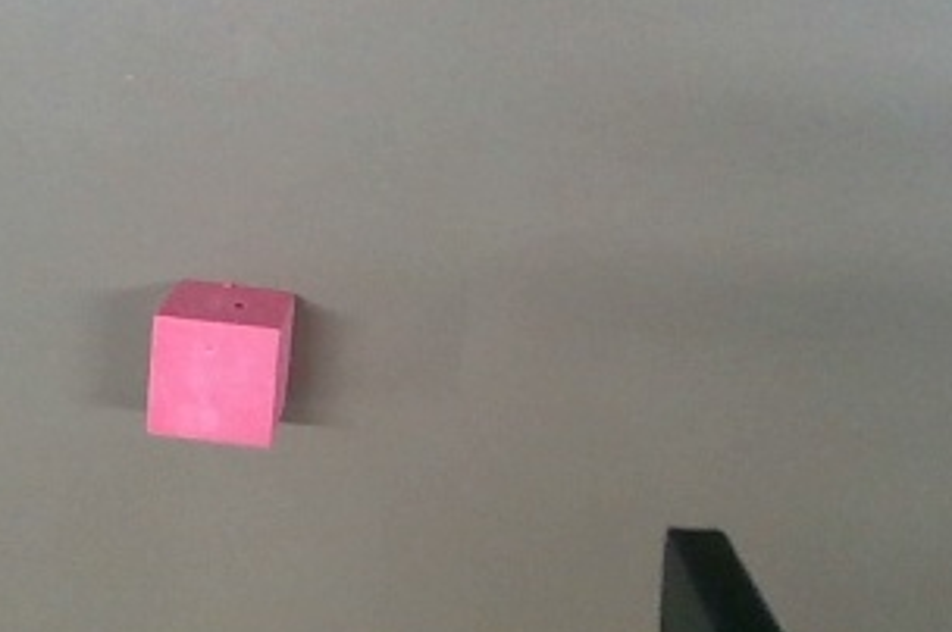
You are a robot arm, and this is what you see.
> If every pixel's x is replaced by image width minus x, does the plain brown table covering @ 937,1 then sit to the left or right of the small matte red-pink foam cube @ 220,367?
Left
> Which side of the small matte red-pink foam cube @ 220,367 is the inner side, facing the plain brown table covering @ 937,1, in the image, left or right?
Right
